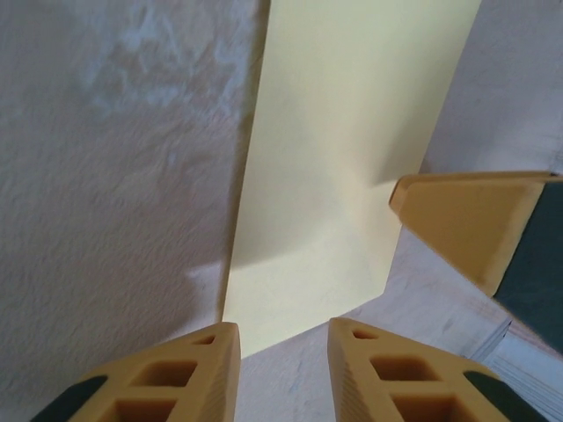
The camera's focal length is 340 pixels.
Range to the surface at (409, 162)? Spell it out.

one hundred forty-seven millimetres

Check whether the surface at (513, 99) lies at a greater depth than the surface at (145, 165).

yes

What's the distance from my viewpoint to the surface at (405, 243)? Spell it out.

one hundred seventy-seven millimetres

